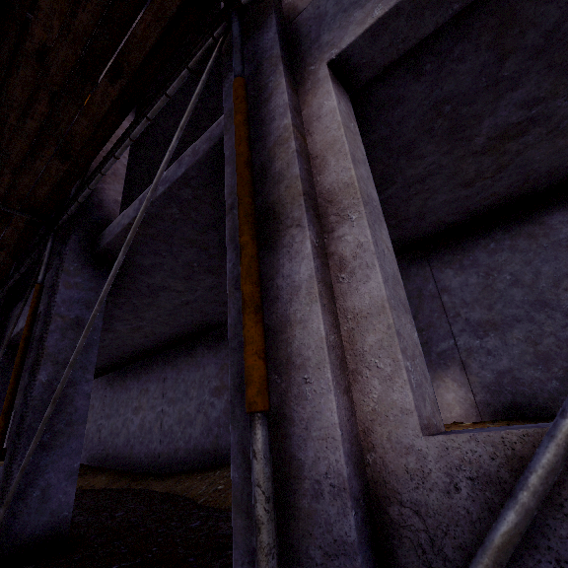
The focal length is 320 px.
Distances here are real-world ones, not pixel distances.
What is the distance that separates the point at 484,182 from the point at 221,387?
6.76m

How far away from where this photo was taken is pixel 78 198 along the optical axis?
4.10 metres

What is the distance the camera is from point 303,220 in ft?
5.22

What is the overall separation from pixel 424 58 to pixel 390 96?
36 cm

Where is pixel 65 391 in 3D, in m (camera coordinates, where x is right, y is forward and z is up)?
(-2.70, 3.93, -1.34)

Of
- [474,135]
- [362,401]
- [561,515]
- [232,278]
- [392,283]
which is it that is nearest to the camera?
[561,515]

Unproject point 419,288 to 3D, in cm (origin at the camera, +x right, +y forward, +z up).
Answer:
(227, 528, -7)

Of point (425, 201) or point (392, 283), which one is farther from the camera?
point (425, 201)

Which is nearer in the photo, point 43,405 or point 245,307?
point 245,307

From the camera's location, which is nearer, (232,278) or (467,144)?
(232,278)

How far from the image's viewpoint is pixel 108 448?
34.6 ft

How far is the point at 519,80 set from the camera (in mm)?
2802

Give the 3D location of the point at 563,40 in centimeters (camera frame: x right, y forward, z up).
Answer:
(227, 253, 197)

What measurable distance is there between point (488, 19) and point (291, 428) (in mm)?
3152

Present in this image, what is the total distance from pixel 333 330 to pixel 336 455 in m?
0.48

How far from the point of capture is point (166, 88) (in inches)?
119

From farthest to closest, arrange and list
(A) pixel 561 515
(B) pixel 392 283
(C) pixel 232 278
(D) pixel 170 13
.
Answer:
(D) pixel 170 13, (C) pixel 232 278, (B) pixel 392 283, (A) pixel 561 515

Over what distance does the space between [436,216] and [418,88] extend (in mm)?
2251

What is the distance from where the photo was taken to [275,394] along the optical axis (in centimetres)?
141

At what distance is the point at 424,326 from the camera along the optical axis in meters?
5.07

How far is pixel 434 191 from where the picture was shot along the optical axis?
13.5 ft

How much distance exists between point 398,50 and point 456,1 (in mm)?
357

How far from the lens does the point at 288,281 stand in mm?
1545
